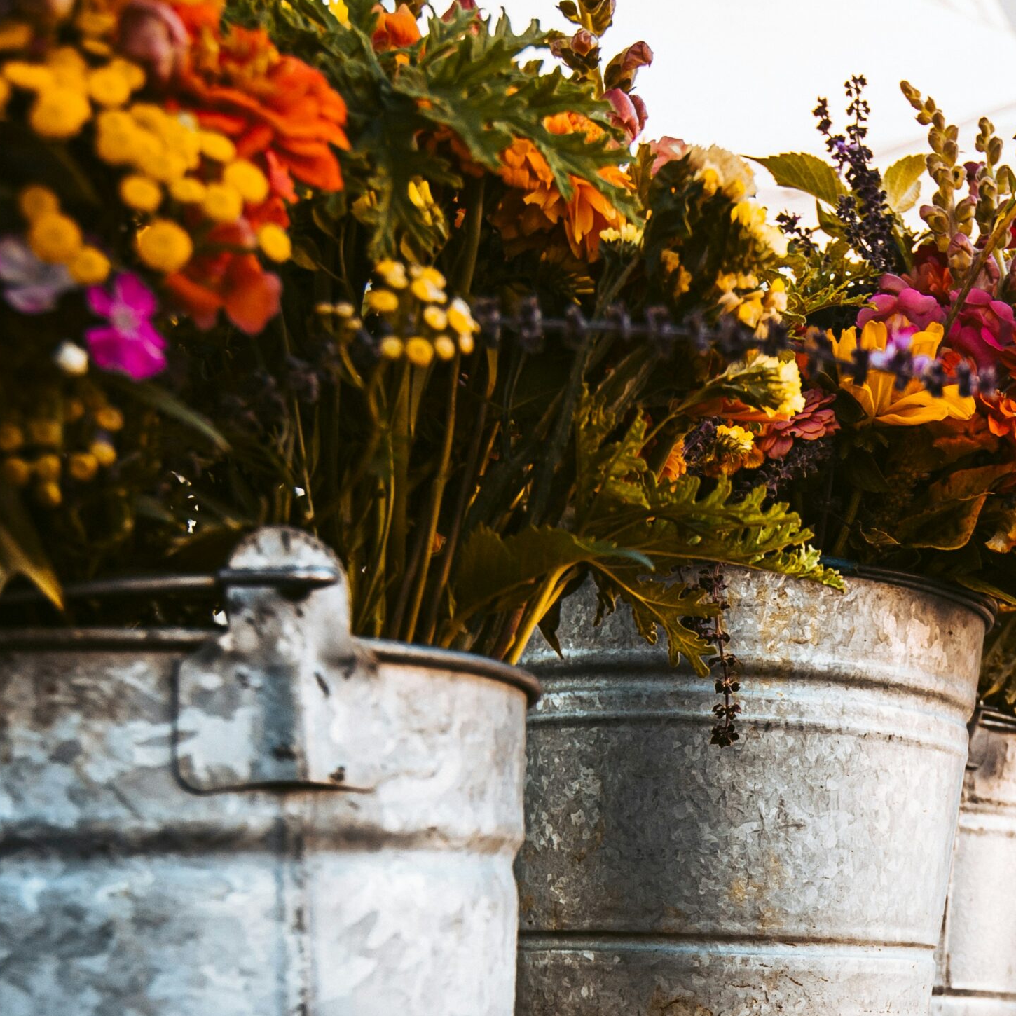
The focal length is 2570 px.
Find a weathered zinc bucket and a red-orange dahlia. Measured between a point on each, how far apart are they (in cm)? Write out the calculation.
Weathered zinc bucket: pixel (746, 839), depth: about 139.9 cm
Red-orange dahlia: pixel (265, 104), depth: about 94.1 cm
Offset across the image: about 37.8 cm
Depth offset = 139.9 - 94.1 = 45.8 cm
Straight-line distance = sqrt(offset across the image^2 + depth offset^2) = sqrt(37.8^2 + 45.8^2) = 59.4 cm
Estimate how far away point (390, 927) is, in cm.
101.6
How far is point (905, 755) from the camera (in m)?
1.45
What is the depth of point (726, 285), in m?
1.13
